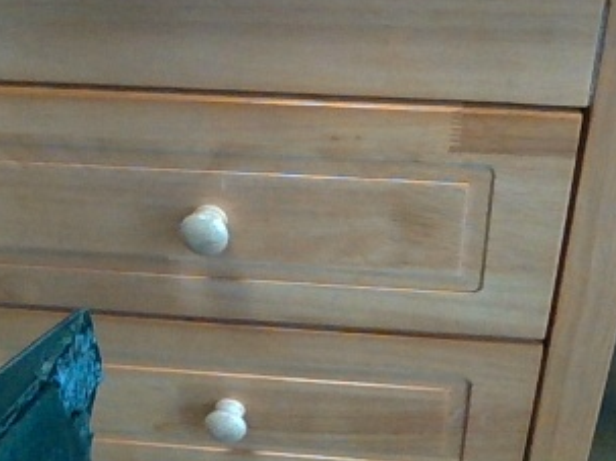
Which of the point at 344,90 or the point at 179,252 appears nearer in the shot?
the point at 344,90

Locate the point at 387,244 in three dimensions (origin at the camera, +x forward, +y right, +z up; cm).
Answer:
(43.0, 4.2, -0.7)

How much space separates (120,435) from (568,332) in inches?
11.78

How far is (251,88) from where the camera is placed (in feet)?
1.259

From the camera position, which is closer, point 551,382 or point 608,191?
point 608,191

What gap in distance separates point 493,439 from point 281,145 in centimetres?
24.4

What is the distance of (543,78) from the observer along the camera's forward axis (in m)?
0.360

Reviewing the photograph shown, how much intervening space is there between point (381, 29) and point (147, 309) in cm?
22.5

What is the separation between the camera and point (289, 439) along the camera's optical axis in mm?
538

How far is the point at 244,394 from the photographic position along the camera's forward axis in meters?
0.517

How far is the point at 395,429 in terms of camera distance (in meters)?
0.521

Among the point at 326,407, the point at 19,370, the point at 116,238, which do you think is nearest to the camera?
the point at 19,370

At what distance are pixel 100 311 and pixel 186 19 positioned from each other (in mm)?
203

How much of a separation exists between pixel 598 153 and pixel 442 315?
0.426ft

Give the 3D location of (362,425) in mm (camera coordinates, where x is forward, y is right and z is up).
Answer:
(522, 35, -121)

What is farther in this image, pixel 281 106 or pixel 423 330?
pixel 423 330

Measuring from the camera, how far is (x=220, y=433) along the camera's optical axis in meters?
0.514

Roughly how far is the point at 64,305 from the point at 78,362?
41.1 cm

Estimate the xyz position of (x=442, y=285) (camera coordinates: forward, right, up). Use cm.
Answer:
(44.2, 7.3, -2.9)

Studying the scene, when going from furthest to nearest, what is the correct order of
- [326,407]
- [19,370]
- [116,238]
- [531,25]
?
[326,407] → [116,238] → [531,25] → [19,370]

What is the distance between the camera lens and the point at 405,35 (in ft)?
1.164

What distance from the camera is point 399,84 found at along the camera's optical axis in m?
0.372

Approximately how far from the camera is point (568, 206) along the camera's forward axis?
16.06 inches
